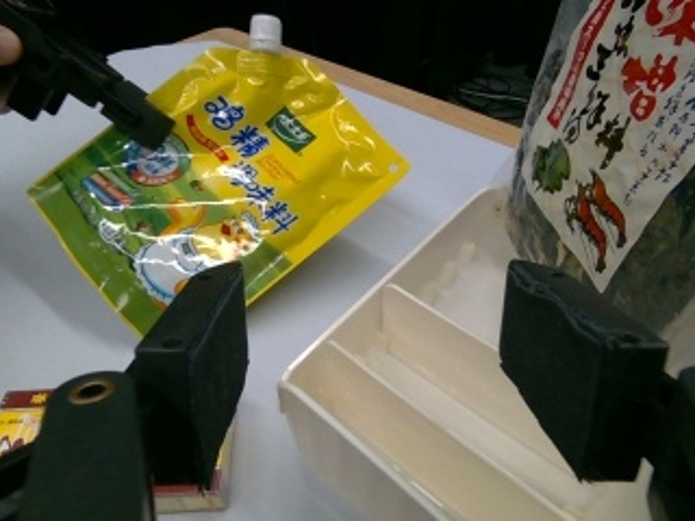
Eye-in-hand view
The surface at [224, 142] is at a depth of 309 millimeters.
The difference in camera distance, the surface at [363, 198] minus the surface at [548, 231], is 58 millimeters.
Going straight from the surface at [674, 68] to the surface at [689, 53] covers 7 millimeters.
Along the viewing axis, the surface at [689, 53] lies beyond the surface at [226, 357] by 83 millimeters.
Measured from the camera, the closer of the surface at [22, 79] and the surface at [674, 68] is the surface at [674, 68].
Measured in 3D, the distance from the surface at [226, 357] to the surface at [224, 142] is 254 millimeters.
